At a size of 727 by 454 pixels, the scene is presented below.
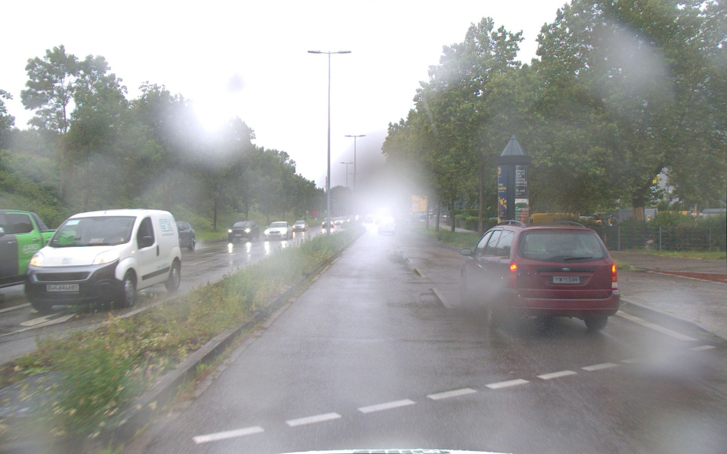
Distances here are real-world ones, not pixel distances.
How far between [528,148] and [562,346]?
93.6 ft

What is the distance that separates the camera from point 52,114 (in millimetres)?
46969

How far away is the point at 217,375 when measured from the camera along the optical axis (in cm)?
582

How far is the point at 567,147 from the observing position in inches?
1337

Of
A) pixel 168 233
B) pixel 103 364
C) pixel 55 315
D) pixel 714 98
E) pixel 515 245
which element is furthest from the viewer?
pixel 714 98

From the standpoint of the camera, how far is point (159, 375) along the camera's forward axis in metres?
4.40

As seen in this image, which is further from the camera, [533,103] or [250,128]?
[250,128]

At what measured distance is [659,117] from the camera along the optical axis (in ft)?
113

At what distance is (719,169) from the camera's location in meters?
32.4

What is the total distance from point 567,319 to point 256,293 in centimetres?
430

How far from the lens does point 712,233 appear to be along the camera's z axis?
29.5 metres

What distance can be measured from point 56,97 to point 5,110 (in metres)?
16.0

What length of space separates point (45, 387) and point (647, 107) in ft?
114

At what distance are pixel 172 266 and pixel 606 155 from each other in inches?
1047

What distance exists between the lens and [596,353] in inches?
295

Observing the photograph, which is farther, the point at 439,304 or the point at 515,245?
the point at 439,304

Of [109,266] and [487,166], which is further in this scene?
[487,166]

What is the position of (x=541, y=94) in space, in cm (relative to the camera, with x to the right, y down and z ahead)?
(992, -710, 3522)

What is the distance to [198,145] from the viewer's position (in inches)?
1862

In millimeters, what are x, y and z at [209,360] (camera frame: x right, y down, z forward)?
(-1591, 1298, 6070)

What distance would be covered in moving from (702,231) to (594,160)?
6.23 m

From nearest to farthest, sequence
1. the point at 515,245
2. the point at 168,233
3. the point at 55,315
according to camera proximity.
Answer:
the point at 515,245
the point at 55,315
the point at 168,233

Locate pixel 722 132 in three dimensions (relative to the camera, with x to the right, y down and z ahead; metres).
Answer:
(20.25, -4.97, 35.08)
